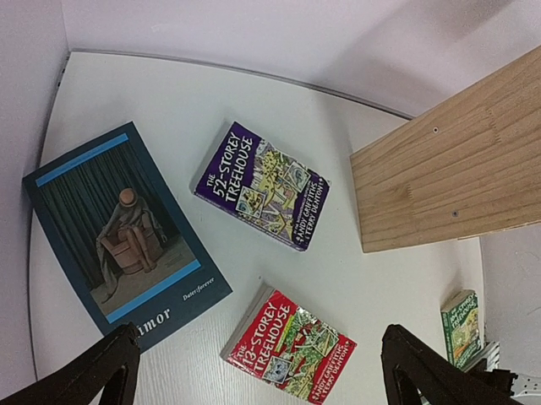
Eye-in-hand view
Trimming the image from the top edge downward, which of the blue Humor book @ <136, 263> or the purple Treehouse book @ <250, 180> stays visible longer?
=> The blue Humor book
After turning the printed photo 180 degrees, which side of the purple Treehouse book @ <250, 180> is the blue Humor book @ <136, 263> on, right or left?
=> Right
